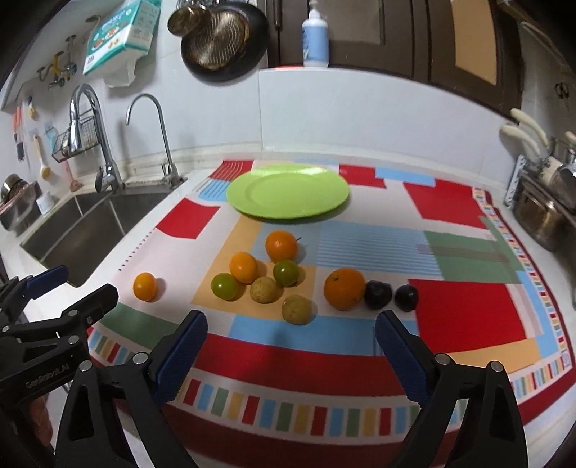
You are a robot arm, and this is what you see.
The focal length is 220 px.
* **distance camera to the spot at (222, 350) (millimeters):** 178
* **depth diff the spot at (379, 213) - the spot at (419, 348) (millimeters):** 277
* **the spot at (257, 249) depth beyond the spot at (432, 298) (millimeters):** 70
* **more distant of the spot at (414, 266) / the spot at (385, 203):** spot at (385, 203)
